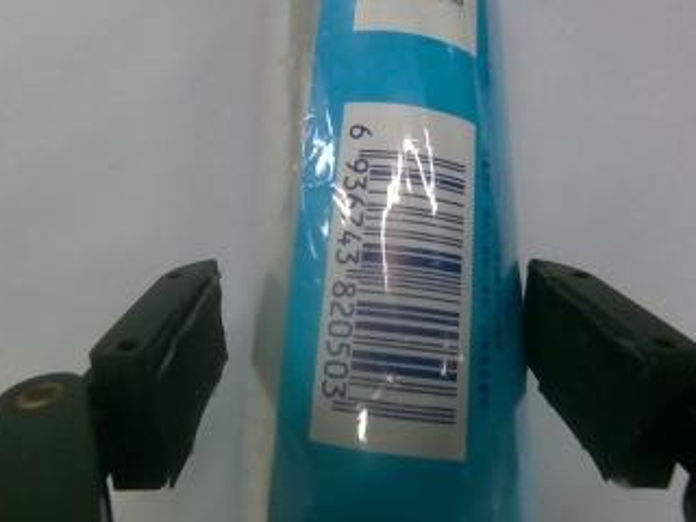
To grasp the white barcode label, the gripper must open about 0.024 meters.
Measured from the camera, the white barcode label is 0.076 meters away.
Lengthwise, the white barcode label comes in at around 0.057 meters.
